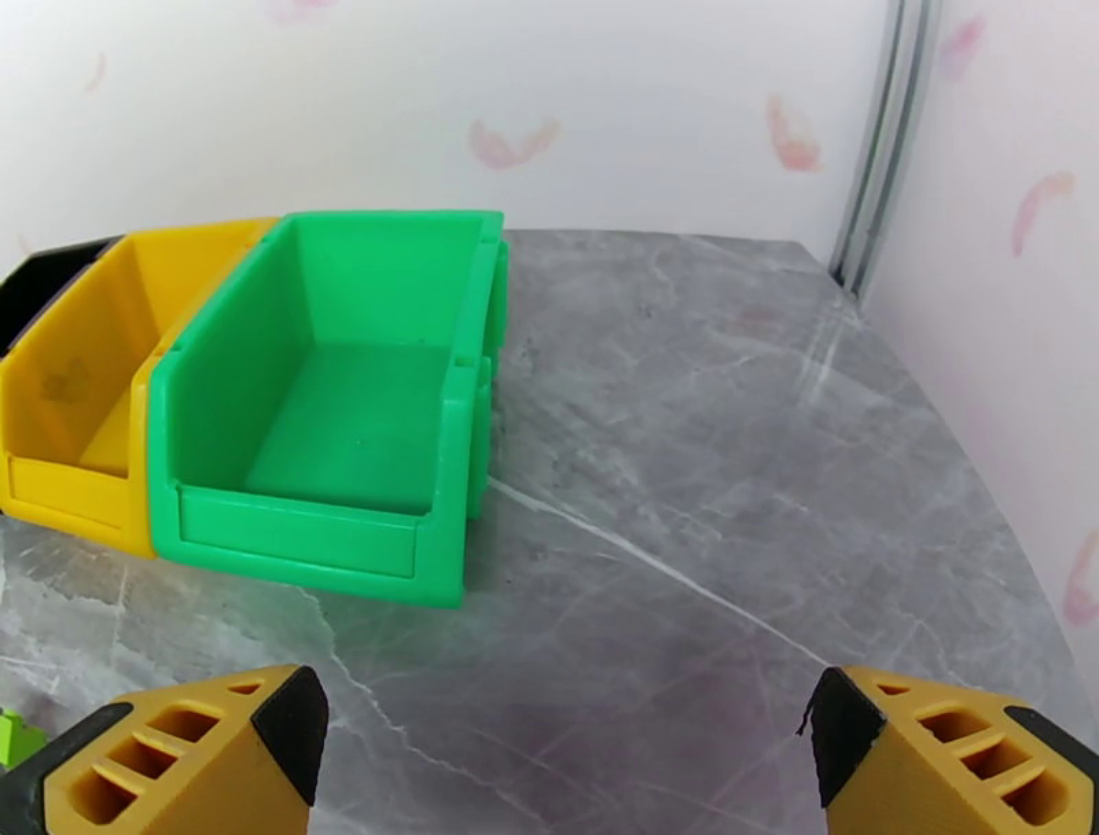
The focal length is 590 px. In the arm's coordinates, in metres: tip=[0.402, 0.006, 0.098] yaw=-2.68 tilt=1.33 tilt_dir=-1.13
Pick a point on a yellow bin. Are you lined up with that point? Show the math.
Yellow bin: pixel (77, 367)
Going straight down, the gripper lands at: (550, 804)
Gap right in the image ≈ -0.259 m
Gap up in the image ≈ 0.149 m
Image right, in the arm's axes = (cos(yaw), sin(yaw)) = (cos(-2.68), sin(-2.68)) = (-0.895, -0.445)
Image up, in the arm's axes = (-sin(yaw), cos(yaw)) = (0.445, -0.895)
Move = gap right * image right + gap up * image up = -0.259 * (-0.895, -0.445) + 0.149 * (0.445, -0.895) = (0.298, -0.018) m
New position = tip + move = (0.402, 0.006) + (0.298, -0.018) = (0.700, -0.012) m
Length of the move = sqrt(0.298^2 + (-0.018)^2) = 0.299 m
Lined up (within 0.02 m)? 0.299 >= 0.02, so no
